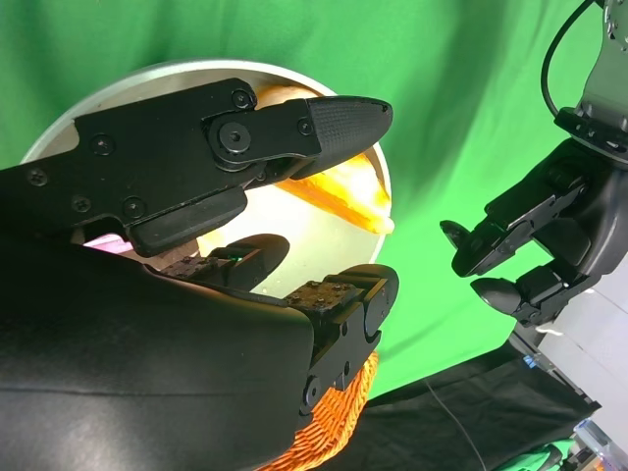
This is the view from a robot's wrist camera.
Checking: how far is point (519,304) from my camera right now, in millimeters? About 261 mm
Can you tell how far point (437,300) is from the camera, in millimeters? About 495 mm
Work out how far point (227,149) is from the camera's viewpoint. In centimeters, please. About 7.7 cm
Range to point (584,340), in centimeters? About 223.0 cm
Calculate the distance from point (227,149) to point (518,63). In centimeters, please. About 34.8 cm
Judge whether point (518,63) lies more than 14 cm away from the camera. Yep
